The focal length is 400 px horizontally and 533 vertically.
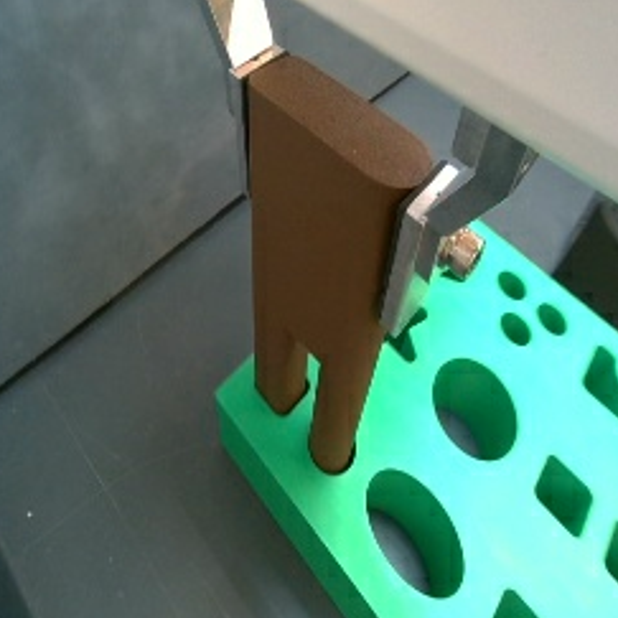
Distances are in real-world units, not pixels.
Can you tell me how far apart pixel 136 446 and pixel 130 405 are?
2.5cm

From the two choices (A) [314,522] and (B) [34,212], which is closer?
(A) [314,522]

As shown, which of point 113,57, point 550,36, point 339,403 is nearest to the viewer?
point 550,36

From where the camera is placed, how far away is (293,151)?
130 mm

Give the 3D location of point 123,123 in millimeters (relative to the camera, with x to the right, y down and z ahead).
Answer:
(-147, -110, 311)

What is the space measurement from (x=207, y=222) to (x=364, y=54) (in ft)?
0.871

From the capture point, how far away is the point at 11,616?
20.4 cm

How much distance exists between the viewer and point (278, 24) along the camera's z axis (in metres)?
0.396

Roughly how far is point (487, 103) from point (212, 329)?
0.898 ft

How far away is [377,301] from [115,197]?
0.256 m

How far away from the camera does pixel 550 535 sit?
220 millimetres

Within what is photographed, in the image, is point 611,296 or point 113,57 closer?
point 113,57

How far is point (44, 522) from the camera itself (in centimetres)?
23.8

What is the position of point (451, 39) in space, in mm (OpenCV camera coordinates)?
(25, -36, 71)

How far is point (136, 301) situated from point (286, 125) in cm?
24.2

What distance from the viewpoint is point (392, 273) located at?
4.89 inches

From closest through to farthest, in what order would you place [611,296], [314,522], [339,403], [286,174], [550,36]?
[550,36] < [286,174] < [339,403] < [314,522] < [611,296]

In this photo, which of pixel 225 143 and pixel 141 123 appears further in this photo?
pixel 225 143

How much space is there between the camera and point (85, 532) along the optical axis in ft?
0.780

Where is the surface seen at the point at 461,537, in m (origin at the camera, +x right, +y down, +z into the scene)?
(0.082, 0.092, 0.213)

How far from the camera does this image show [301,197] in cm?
13.6

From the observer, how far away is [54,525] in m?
0.238

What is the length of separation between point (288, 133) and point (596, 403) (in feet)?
0.842
